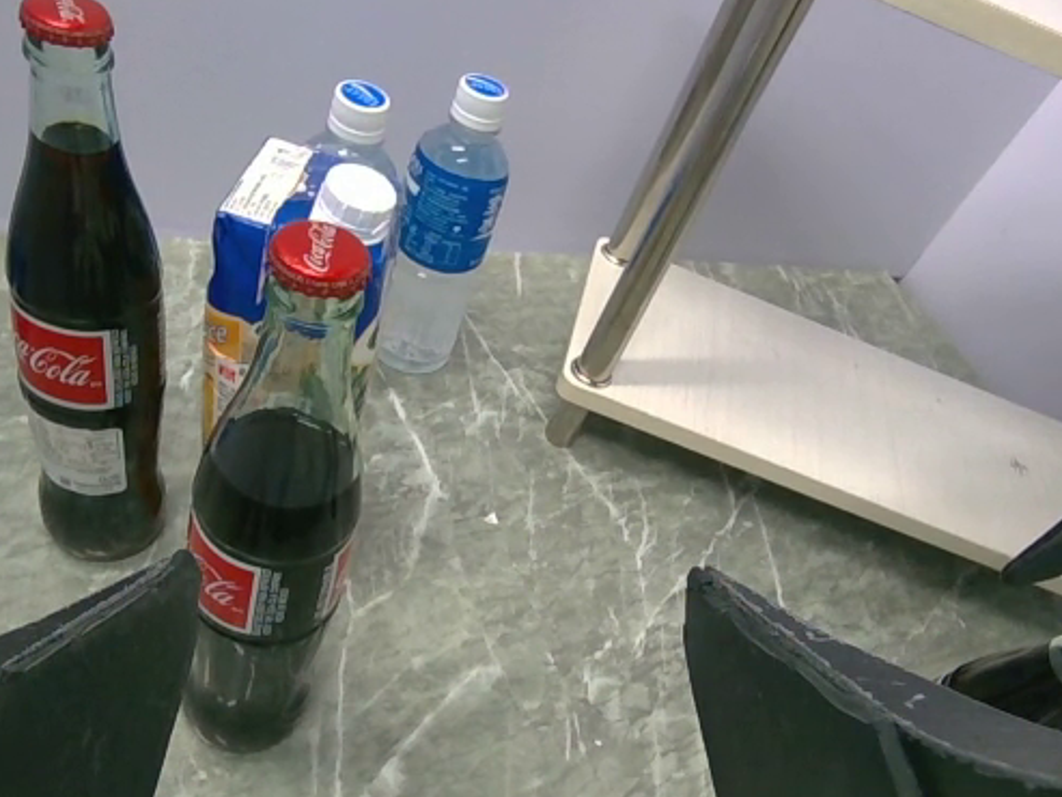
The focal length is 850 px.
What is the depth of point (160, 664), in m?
0.132
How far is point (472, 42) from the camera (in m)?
0.603
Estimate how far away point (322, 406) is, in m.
0.262
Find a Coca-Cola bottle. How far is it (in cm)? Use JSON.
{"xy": [80, 240], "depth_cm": 31.7}
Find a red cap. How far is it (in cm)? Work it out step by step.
Pixel: (319, 259)
Opposite edges: (270, 258), (369, 258)
Size in pixels = 369 - 270 = 99 px
Actual size ≈ 2.7 cm
Distance from the camera = focal length * actual size / size in pixels = 850 * 2.7 / 99 = 23.2 cm
